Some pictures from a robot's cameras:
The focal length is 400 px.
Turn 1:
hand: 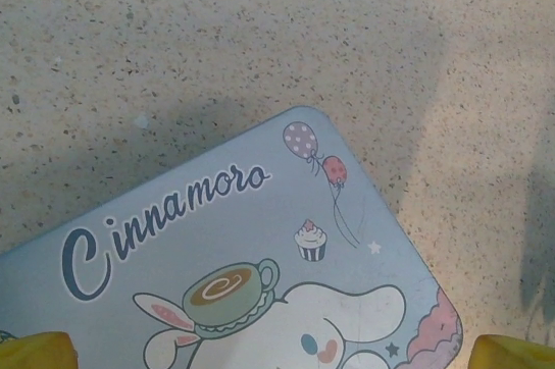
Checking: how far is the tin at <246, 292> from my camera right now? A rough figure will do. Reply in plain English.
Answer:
14 cm or so.
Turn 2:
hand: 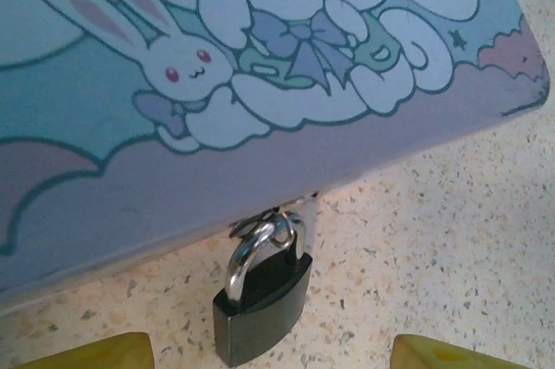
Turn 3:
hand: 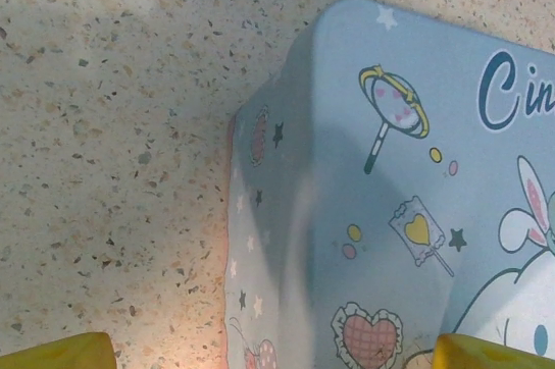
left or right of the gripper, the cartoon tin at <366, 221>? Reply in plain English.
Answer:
That's right.
